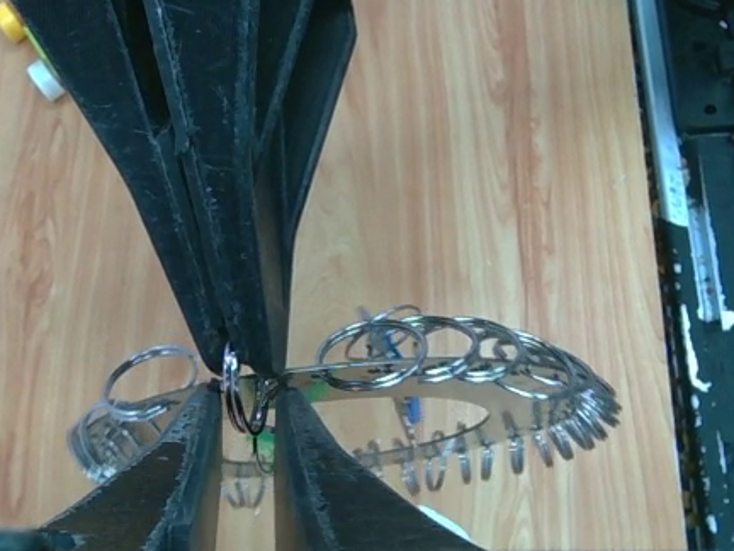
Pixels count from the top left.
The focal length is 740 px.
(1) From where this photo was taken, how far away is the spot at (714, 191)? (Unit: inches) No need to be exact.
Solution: 17 in
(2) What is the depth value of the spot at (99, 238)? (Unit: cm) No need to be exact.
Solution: 45 cm
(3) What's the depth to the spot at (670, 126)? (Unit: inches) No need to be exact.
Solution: 17 in
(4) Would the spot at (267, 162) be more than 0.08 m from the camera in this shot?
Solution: Yes
